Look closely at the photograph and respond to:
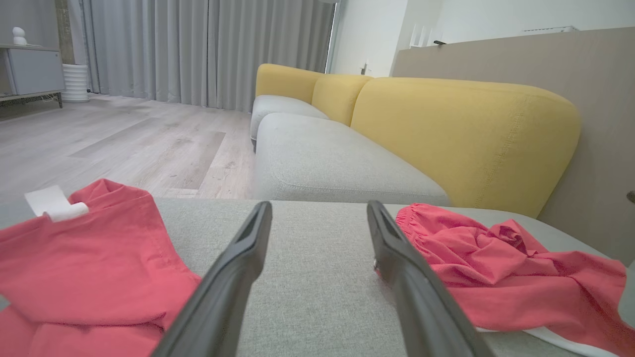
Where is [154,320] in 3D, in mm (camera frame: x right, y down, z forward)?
(-103, 82, 148)

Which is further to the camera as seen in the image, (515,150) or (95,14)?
(95,14)

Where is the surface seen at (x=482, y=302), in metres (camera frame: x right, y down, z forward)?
(0.153, 0.105, 0.220)

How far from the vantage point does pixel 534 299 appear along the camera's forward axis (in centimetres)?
22.6

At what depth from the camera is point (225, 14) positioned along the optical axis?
2.889 metres

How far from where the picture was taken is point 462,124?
0.768 m

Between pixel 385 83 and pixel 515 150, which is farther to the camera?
pixel 385 83

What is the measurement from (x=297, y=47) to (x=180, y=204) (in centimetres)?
345.6

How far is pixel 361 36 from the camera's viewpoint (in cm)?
227.5

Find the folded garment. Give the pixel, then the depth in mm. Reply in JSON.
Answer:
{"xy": [79, 257], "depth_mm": 178}

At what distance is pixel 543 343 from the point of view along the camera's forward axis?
0.224 m

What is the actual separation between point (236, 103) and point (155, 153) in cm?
210.1

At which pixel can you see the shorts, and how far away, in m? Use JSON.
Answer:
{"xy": [496, 257], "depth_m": 0.250}

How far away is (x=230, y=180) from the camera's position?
129.8 centimetres

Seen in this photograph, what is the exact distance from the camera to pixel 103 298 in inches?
6.09

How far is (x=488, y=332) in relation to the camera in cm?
22.2

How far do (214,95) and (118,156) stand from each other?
2.192 meters

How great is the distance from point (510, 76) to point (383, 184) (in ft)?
2.550

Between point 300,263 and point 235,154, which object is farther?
point 235,154
